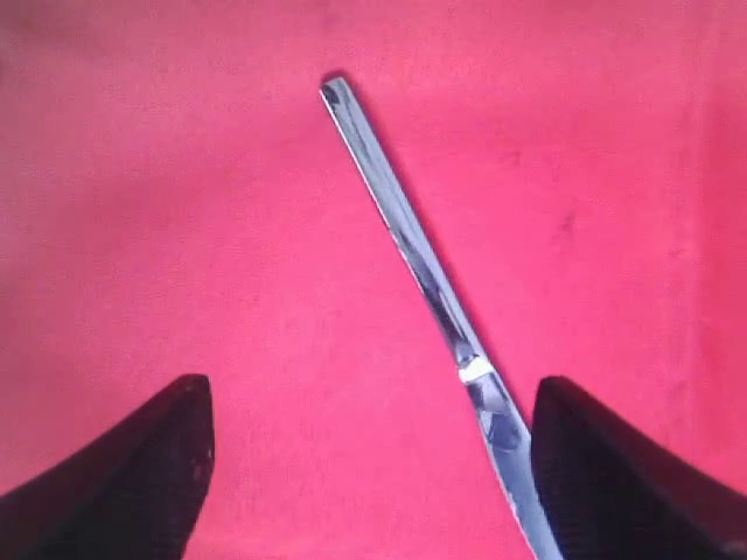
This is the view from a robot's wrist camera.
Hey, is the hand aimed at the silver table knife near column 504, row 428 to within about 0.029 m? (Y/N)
N
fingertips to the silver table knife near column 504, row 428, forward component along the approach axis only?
Around 0.056 m
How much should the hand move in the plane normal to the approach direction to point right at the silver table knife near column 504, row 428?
0.045 m to the right, 0.047 m down
